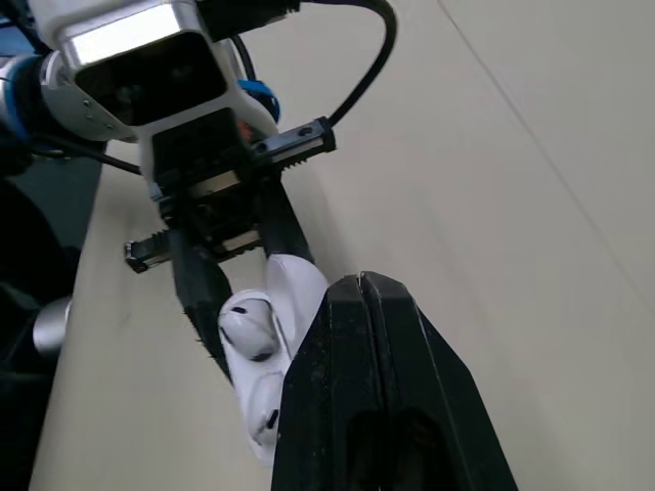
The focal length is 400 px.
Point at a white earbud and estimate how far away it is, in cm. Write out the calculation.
Location: (247, 322)
Endpoints: (241, 301), (255, 360)
Apparent size = √((255 - 241)² + (360 - 301)²) = 61 px
Physical size ≈ 1.7 cm
Depth = focal length · physical size / apparent size = 400 · 1.7 / 61 = 11.1 cm
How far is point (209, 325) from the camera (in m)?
0.137
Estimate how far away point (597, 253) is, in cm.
27.4
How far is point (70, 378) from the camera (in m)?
0.261
